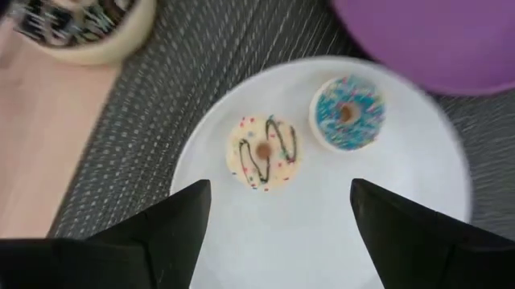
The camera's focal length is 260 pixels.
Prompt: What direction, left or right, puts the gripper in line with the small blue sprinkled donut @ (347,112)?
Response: Right

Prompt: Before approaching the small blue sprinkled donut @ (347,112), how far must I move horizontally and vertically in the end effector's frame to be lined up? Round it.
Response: 4 cm to the right, then 2 cm up

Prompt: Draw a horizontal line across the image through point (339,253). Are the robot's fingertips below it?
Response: No

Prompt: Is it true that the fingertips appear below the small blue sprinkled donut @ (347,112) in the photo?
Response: Yes

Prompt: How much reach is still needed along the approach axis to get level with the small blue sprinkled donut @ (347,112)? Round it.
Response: 6 cm

